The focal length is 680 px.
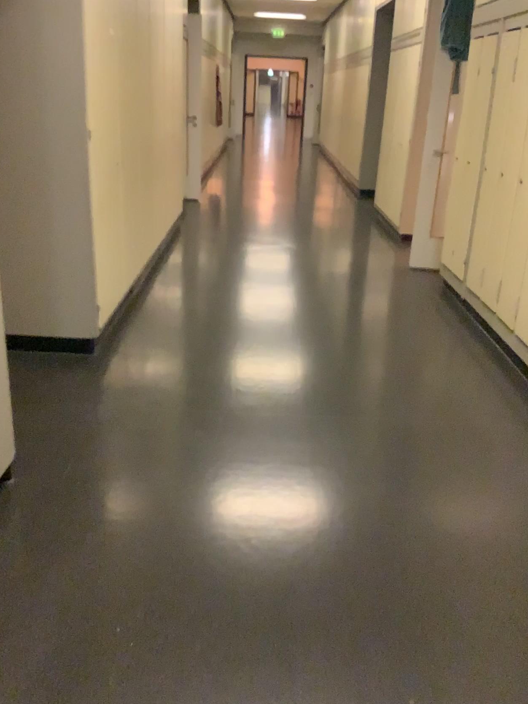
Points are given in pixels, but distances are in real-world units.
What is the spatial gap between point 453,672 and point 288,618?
0.45 metres

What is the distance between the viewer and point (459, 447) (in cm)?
287

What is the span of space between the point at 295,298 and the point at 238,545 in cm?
268

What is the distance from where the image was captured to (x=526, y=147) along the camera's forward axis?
11.8 feet

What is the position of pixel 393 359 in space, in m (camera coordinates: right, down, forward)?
(0.72, 0.04, 3.76)

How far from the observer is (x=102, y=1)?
342cm

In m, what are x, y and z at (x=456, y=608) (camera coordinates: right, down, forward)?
(0.56, 0.74, 1.97)

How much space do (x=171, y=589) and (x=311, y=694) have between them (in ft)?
1.69

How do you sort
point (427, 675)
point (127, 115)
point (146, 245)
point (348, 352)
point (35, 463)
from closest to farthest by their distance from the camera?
point (427, 675) → point (35, 463) → point (348, 352) → point (127, 115) → point (146, 245)

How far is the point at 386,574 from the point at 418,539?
8.8 inches

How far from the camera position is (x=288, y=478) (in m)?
2.60

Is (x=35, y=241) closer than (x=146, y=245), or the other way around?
(x=35, y=241)

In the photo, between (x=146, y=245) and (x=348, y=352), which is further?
(x=146, y=245)

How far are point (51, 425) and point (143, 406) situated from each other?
42cm

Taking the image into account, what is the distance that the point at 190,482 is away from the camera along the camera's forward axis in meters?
2.55

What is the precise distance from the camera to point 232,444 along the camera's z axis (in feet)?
9.29

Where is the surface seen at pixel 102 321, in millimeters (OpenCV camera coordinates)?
(-916, -176, 3821)

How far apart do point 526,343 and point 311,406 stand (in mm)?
1265

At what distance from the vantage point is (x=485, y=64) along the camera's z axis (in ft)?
14.1

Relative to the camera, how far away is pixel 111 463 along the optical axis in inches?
104

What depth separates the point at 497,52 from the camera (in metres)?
4.08

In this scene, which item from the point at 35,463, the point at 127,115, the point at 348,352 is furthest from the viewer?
the point at 127,115

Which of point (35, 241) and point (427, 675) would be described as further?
point (35, 241)
